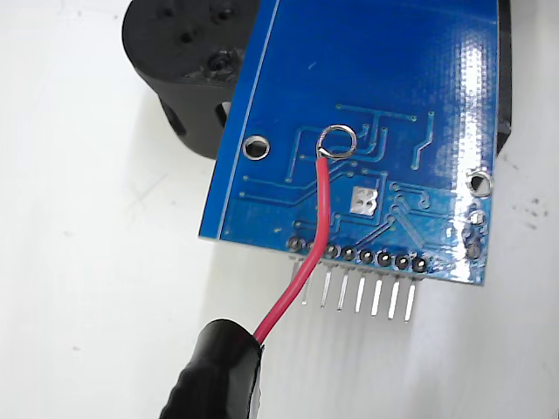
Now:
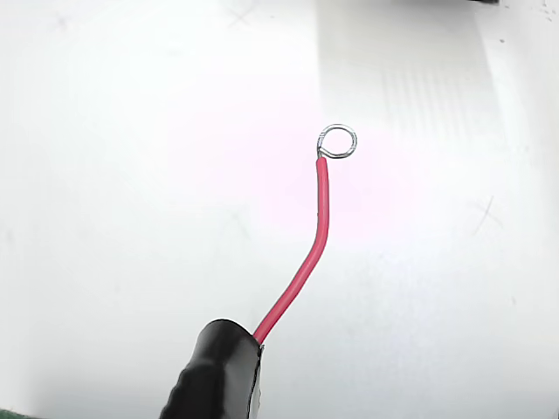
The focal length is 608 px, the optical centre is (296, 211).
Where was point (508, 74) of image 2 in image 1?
[437, 322]
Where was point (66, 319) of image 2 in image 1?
out of view
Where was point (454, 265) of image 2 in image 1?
out of view
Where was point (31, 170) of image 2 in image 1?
out of view
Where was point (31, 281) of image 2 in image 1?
out of view
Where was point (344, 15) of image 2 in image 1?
hidden
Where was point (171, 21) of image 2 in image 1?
[77, 188]
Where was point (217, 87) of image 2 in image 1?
[105, 294]
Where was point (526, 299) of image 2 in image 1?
out of view
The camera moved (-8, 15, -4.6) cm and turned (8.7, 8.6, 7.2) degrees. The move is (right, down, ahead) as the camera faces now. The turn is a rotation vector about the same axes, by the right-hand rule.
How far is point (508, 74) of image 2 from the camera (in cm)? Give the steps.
Match in image 1: (437, 322)
Lens distortion: too large to triangulate
Depth by eye ~ 28.7 cm
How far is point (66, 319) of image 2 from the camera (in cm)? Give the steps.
Match in image 1: out of view, so can't triangulate
Depth by eye ~ 23.1 cm
